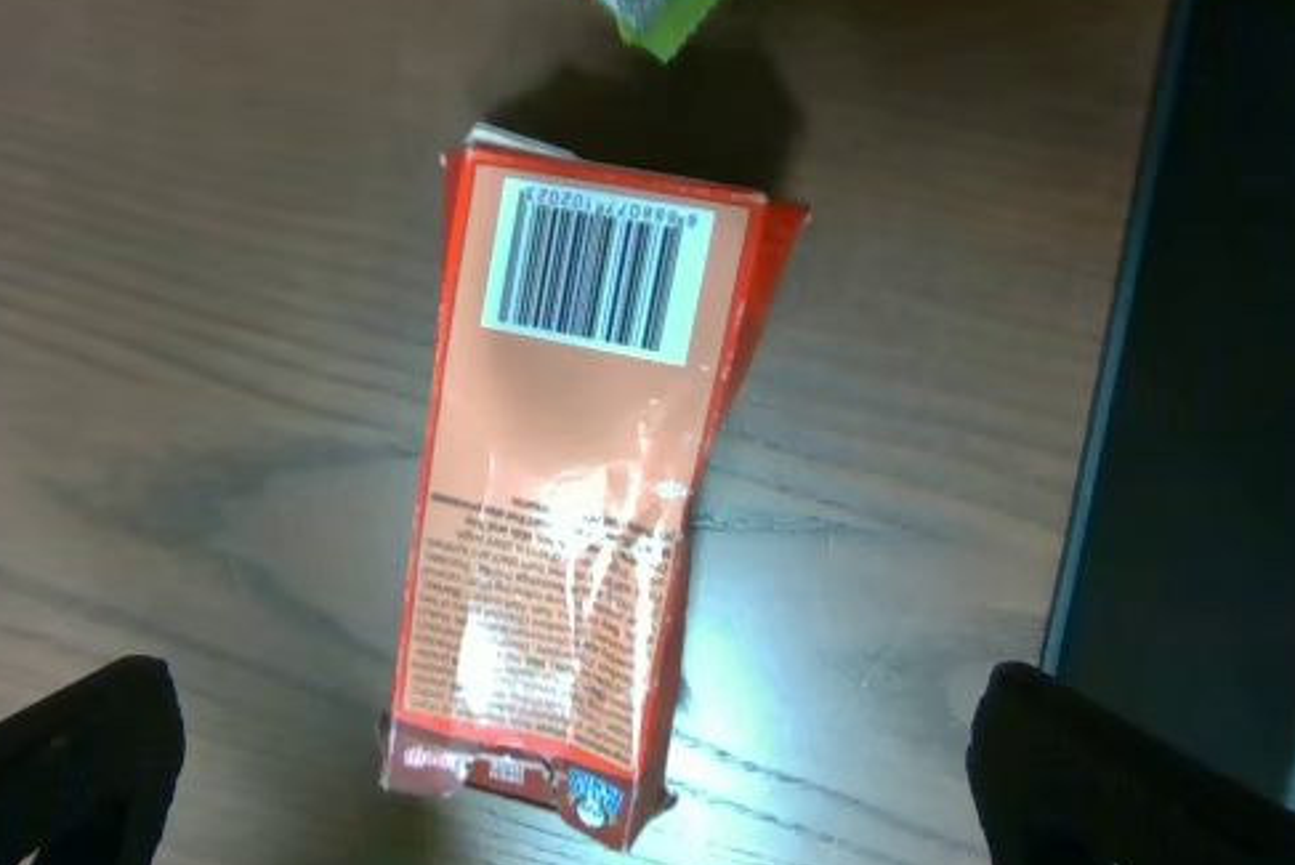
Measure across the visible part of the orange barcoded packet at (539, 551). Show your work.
Real size: about 13.1 cm
Edges: (484, 787), (630, 170)
Size in the image = sqrt((630 - 484)^2 + (787 - 170)^2) = 634 px
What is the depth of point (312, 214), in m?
0.21
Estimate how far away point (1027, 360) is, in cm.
19.6
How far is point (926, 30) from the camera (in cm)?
18.4
